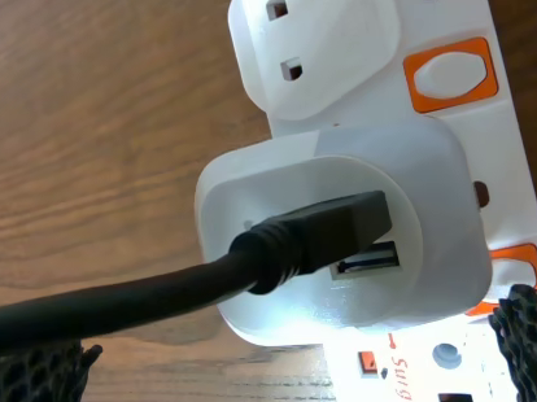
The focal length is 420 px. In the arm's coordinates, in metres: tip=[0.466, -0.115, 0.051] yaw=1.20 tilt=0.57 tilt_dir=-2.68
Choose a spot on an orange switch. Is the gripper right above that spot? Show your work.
Orange switch: at (454, 77)
Spot straight below the gripper: (276, 337)
Error right in the picture ≈ 0.034 m
Error up in the picture ≈ 0.062 m
Picture right, in the arm's axes = (cos(yaw), sin(yaw)) = (cos(1.20), sin(1.20)) = (0.362, 0.932)
Picture up, in the arm's axes = (-sin(yaw), cos(yaw)) = (-0.932, 0.362)
Move = error right × picture right + error up × picture up = 0.034 × (0.362, 0.932) + 0.062 × (-0.932, 0.362) = (-0.045, 0.054) m
New position = tip + move = (0.466, -0.115) + (-0.045, 0.054) = (0.421, -0.061) m
Length of the move = √((-0.045)² + 0.054²) = 0.070 m
Lined up (within 0.02 m)? 0.070 ≥ 0.02, so no
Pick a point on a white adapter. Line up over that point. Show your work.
White adapter: at (252, 200)
Spot straight below the gripper: (276, 337)
Error right in the picture ≈ -0.005 m
Error up in the picture ≈ 0.031 m
Picture right, in the arm's axes = (cos(yaw), sin(yaw)) = (cos(1.20), sin(1.20)) = (0.362, 0.932)
Picture up, in the arm's axes = (-sin(yaw), cos(yaw)) = (-0.932, 0.362)
Move = error right × picture right + error up × picture up = -0.005 × (0.362, 0.932) + 0.031 × (-0.932, 0.362) = (-0.031, 0.007) m
New position = tip + move = (0.466, -0.115) + (-0.031, 0.007) = (0.435, -0.108) m
Length of the move = √((-0.031)² + 0.007²) = 0.032 m
Lined up to begin with (within 0.02 m)? 0.032 ≥ 0.02, so no
